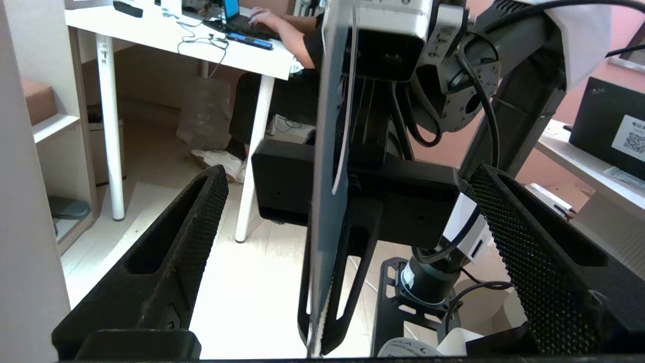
1. How far does pixel (70, 215) lie from the point of view of this shot? No need to be exact. Tell me briefly.
Around 43 in.
2. Kindly provide the distance between pixel (132, 292) and pixel (34, 173). No need to be exact. Tell me briefly.
approx 12 in
3. What's the z-distance of pixel (422, 289) from the camera? No need to be exact. Tell me briefly.
Depth: 22 in.
4. Need depth of pixel (34, 173) from the camera. No need to be exact. Tell me briefly.
It's roughly 11 in from the lens.
